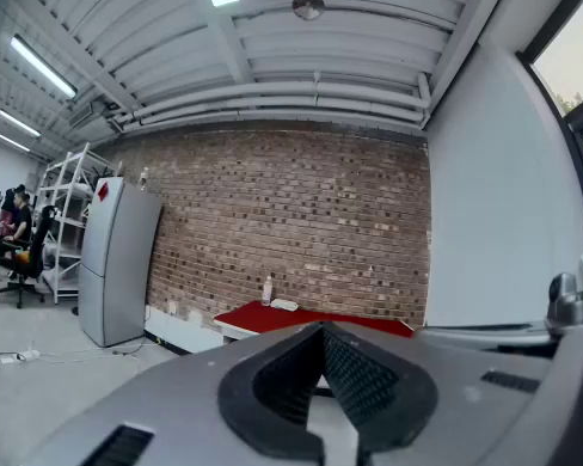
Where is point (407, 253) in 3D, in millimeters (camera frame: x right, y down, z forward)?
(975, 178, 1330)

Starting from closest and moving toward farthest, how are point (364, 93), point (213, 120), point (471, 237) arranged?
point (471, 237)
point (364, 93)
point (213, 120)

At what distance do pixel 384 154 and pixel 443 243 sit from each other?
38.51 inches

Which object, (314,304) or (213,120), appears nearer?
(314,304)

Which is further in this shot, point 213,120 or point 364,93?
point 213,120

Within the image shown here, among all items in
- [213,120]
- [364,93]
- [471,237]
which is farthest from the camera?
[213,120]

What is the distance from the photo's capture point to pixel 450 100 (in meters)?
1.045

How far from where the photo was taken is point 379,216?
1.428m

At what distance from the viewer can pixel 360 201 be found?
4.855ft

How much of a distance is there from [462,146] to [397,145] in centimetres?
64.7

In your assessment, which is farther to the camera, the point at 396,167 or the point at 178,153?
the point at 178,153

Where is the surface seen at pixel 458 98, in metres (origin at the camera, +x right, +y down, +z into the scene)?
(1.377, -1.178, 0.943)

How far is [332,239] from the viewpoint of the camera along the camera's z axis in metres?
1.466

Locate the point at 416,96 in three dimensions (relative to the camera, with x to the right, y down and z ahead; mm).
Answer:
(1171, -1358, 1262)

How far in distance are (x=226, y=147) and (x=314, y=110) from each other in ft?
3.275

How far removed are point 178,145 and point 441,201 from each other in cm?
292.4

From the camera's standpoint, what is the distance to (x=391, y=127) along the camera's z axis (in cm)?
153.3

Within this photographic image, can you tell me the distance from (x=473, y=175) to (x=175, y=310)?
281.9 centimetres

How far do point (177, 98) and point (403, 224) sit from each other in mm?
2623

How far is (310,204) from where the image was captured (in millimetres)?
1553

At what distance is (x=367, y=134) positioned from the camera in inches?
62.27

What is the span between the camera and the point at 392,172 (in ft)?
4.830

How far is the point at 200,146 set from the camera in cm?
191.8
